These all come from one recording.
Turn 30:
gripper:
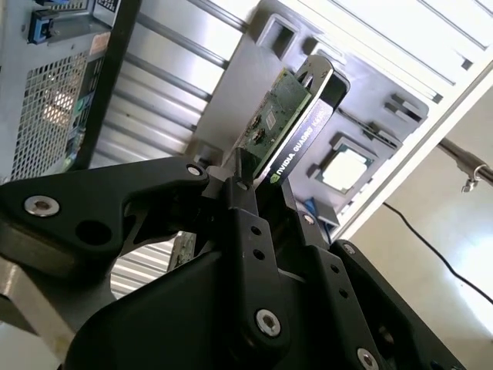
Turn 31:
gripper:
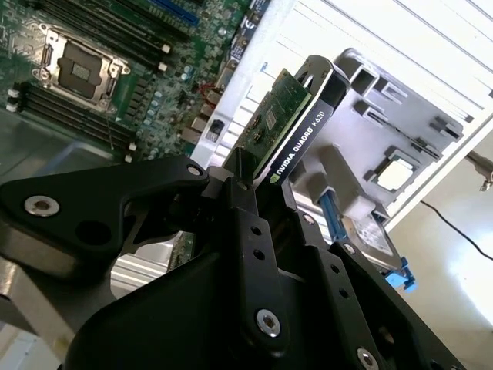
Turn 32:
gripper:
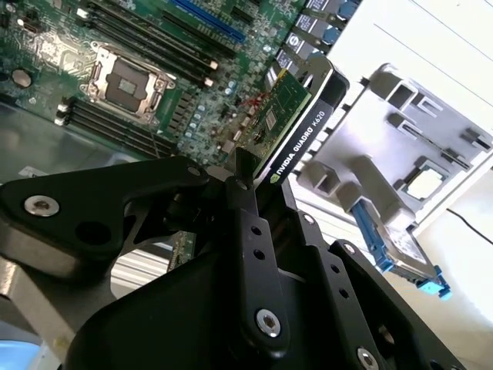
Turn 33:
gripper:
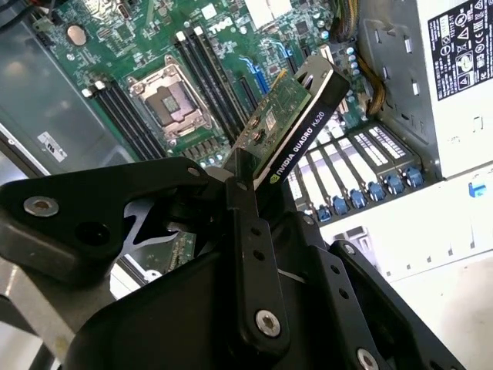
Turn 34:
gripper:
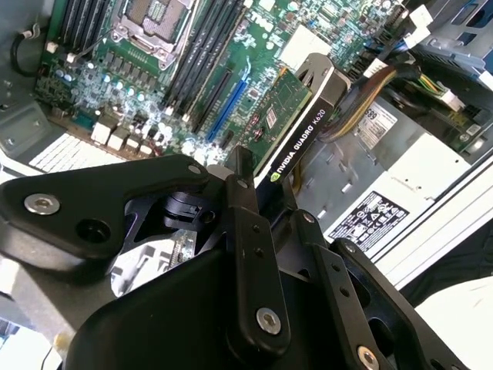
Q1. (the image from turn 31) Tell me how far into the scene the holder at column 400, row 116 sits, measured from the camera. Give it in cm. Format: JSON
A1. {"result_cm": 41.8}

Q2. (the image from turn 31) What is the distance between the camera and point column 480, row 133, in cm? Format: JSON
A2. {"result_cm": 44.5}

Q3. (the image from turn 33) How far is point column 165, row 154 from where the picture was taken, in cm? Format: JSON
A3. {"result_cm": 42.5}

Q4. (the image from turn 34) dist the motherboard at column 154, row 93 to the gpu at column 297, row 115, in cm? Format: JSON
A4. {"result_cm": 28.2}

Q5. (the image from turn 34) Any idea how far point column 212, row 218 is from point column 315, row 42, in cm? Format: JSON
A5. {"result_cm": 29.5}

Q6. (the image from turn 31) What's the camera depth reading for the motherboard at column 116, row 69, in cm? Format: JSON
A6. {"result_cm": 36.0}

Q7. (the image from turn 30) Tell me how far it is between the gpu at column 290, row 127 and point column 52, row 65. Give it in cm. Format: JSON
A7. {"result_cm": 17.0}

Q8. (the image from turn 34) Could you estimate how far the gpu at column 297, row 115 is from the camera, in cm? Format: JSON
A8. {"result_cm": 12.7}

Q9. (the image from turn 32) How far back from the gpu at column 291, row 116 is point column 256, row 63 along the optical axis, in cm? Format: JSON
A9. {"result_cm": 23.9}

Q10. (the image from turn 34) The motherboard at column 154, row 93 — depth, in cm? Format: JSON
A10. {"result_cm": 36.4}

